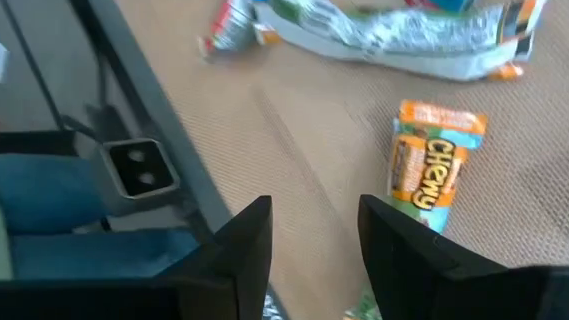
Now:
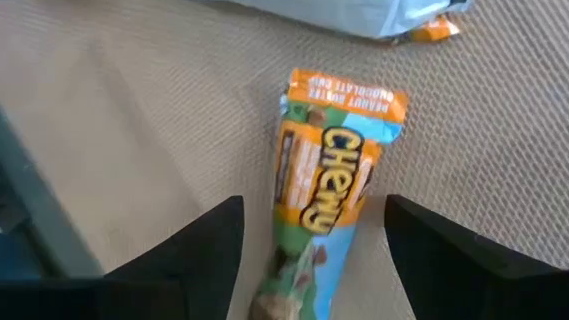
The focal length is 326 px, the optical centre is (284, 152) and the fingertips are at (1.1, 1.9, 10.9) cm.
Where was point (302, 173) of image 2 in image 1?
[412, 168]
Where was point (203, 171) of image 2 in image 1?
[331, 170]
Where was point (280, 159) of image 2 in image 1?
[396, 160]
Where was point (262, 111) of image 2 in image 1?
[376, 129]
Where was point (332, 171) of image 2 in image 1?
[433, 167]
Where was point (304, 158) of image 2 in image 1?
[413, 159]
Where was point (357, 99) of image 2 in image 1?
[449, 120]
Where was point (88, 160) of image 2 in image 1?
[245, 164]
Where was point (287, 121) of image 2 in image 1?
[400, 135]
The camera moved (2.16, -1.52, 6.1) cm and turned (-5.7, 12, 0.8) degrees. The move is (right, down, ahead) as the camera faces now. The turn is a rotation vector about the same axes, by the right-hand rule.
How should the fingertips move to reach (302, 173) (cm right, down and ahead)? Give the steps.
Same point in image 1: (412, 168)
Lens distortion: small
Without the rotation = (412, 168) rotated by (5.7, -12, -0.8) degrees = (338, 134)
Disparity in y = 134 - 173 = -39 px
Pixels from centre = 134 - 152 = -18 px
Depth = (focal length × move down - pixels from centre × move ahead) / disparity = (326 × (-1.52) - (-18) × 6.1) / (-39) = (-495.52 - (-109.8)) / (-39) = -385.72 / (-39) = 9.9 cm
Right of the camera = (x - centre x) × depth / focal length = (302 - 284) × 9.9 / 326 = 0.5 cm
Down from the camera = (y - centre y) × depth / focal length = (173 - 152) × 9.9 / 326 = 0.6 cm
Offset = (right, down, depth) - fingertips = (0.5, 0.6, 9.9) - (1.1, 1.9, 10.9) = (-0.6, -1.3, -1.0) cm
Between the fingers? maybe
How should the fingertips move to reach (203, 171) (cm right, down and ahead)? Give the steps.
Same point in image 1: (331, 170)
Lens distortion: small
Without the rotation = (331, 170) rotated by (5.7, -12, -0.8) degrees = (262, 137)
Disparity in x = 262 - 203 = 59 px
Pixels from centre = 262 - 284 = -22 px
Depth = (focal length × move right - pixels from centre × move ahead) / disparity = (326 × 2.16 - (-22) × 6.1) / 59 = (704.16 - (-134.2)) / 59 = 838.36 / 59 = 14.2 cm
Right of the camera = (x - centre x) × depth / focal length = (203 - 284) × 14.2 / 326 = -3.5 cm
Down from the camera = (y - centre y) × depth / focal length = (171 - 152) × 14.2 / 326 = 0.8 cm
Offset = (right, down, depth) - fingertips = (-3.5, 0.8, 14.2) - (1.1, 1.9, 10.9) = (-4.6, -1.1, 3.3) cm
Between the fingers? no
